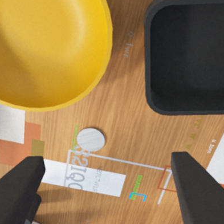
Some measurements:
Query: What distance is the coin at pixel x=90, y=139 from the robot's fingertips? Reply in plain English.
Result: Looks like 0.104 m.
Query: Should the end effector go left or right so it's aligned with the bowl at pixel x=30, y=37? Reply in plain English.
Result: Easy: left.
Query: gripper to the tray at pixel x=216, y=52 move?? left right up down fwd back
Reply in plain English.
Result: Looks like 0.074 m right, 0.033 m up and 0.083 m forward.
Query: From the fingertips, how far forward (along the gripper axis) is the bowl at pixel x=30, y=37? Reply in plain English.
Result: 0.088 m or so.
